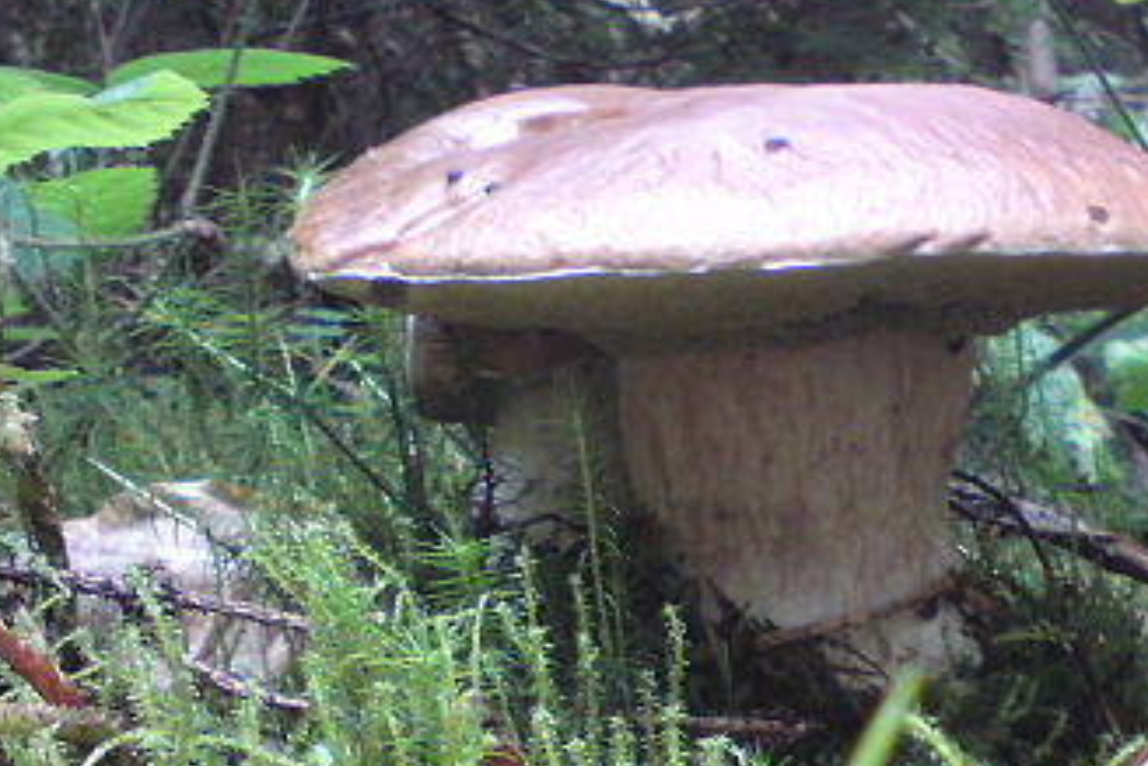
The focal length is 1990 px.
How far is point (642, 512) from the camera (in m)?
0.392
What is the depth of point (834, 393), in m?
0.381
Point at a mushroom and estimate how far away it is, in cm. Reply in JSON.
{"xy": [768, 309], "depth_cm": 35.4}
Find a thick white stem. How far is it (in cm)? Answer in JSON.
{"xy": [810, 484], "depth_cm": 38.4}
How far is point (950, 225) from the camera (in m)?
0.305
